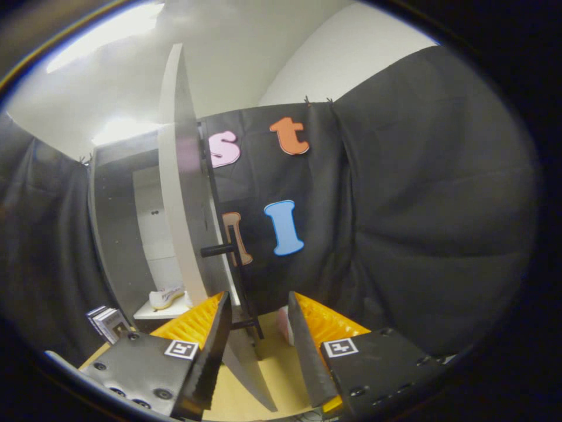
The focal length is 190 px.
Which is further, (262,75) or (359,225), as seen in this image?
(262,75)

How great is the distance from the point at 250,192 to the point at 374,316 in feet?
3.556

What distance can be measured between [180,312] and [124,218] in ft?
1.410

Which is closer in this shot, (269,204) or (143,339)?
(143,339)

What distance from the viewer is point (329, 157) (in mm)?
985

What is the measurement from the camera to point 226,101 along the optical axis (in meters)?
2.310

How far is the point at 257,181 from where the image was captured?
986 millimetres

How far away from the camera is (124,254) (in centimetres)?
46.6

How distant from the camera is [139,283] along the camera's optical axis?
0.495 meters

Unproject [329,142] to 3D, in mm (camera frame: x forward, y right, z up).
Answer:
(989, 279, 440)

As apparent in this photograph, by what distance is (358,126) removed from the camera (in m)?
0.849

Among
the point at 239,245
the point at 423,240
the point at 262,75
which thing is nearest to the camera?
the point at 423,240

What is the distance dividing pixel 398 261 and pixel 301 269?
519 millimetres

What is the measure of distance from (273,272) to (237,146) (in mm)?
807

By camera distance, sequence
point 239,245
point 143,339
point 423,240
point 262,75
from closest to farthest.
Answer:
1. point 143,339
2. point 423,240
3. point 239,245
4. point 262,75

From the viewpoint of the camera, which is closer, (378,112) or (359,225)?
(378,112)

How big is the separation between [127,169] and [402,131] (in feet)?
3.714

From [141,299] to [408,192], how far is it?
1.114m

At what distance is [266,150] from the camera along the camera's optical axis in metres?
0.989

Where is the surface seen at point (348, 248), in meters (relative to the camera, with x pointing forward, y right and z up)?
(1.021, 0.382, -0.235)

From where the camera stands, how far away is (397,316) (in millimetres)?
685

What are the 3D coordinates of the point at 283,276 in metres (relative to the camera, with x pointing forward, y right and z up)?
(1.005, 0.017, -0.412)

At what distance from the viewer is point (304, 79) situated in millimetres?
1305
